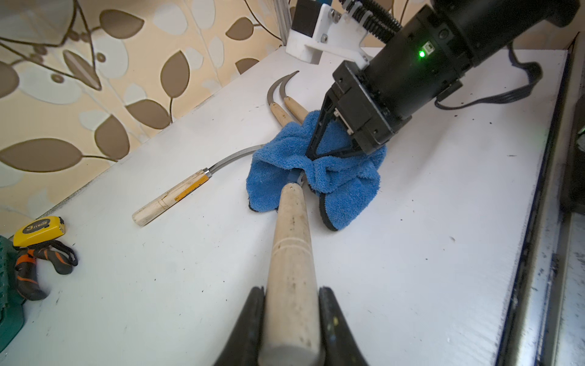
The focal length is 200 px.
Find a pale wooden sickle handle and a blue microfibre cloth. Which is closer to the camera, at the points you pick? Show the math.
Pale wooden sickle handle: at (147, 214), depth ~ 34.0 cm
Blue microfibre cloth: at (344, 179), depth ~ 22.7 cm
Comparison: 22.7 < 34.0
Answer: blue microfibre cloth
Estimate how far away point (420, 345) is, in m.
0.17
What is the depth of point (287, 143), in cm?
24.7
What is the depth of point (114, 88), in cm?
48.0
